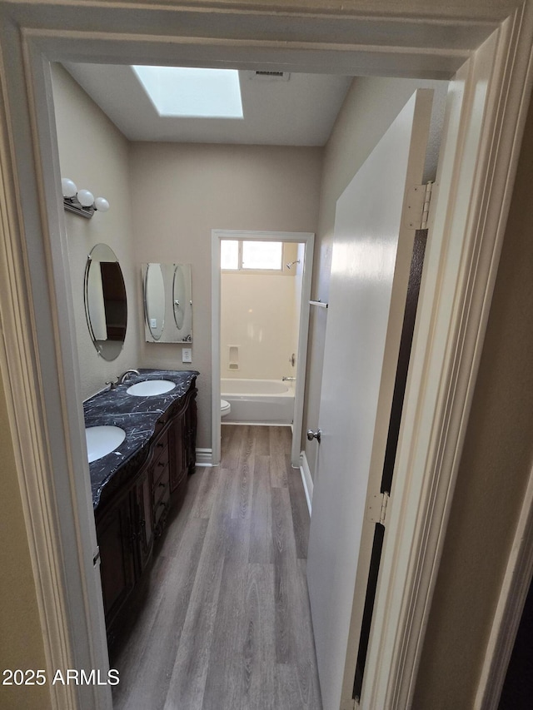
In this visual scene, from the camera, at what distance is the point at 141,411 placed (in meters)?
1.74

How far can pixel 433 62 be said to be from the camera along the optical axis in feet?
1.67

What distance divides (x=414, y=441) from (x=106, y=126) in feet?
8.54

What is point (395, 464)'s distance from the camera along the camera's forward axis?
71 cm

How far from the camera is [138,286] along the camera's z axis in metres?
2.55

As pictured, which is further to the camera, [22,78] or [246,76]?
[246,76]

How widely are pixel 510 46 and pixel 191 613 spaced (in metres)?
2.22

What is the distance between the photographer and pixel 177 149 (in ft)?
7.61

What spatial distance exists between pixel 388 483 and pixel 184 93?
2.47 metres

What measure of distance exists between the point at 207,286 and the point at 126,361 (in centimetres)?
92

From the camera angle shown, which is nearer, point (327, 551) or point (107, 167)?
point (327, 551)

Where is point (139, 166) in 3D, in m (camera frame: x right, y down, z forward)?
(-1.01, -1.50, 2.35)

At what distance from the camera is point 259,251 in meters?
4.24

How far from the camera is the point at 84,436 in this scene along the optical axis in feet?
2.48

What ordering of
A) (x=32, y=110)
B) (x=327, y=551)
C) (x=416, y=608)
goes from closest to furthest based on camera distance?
(x=32, y=110) < (x=416, y=608) < (x=327, y=551)

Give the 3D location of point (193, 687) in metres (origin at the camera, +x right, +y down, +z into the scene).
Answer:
(-0.30, 1.39, 1.23)

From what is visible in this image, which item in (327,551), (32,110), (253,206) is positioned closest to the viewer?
(32,110)

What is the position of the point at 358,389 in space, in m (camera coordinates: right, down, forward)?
(0.28, 0.10, 0.90)

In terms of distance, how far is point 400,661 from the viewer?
669mm

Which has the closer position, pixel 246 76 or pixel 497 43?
pixel 497 43

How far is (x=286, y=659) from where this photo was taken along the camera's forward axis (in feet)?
4.41

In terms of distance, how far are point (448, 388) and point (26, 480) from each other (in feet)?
2.80

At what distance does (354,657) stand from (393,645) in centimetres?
30
